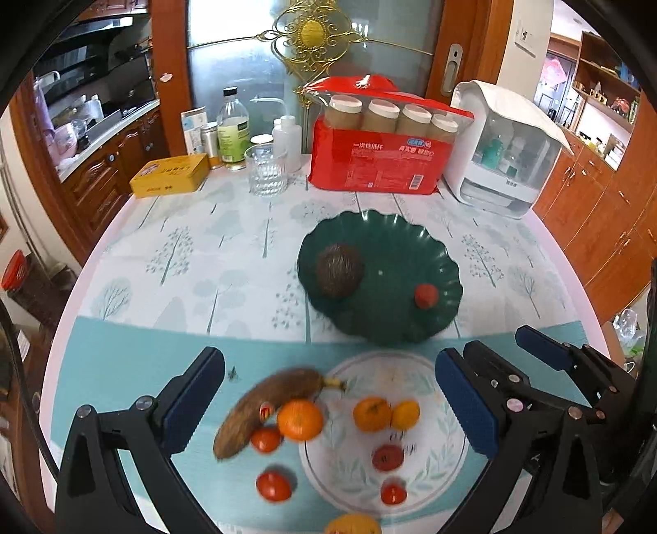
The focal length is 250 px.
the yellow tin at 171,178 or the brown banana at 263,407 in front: brown banana
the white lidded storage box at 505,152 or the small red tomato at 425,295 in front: small red tomato
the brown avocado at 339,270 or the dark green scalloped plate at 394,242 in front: brown avocado
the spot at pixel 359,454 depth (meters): 0.22
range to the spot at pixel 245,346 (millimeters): 287
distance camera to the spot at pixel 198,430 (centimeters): 22
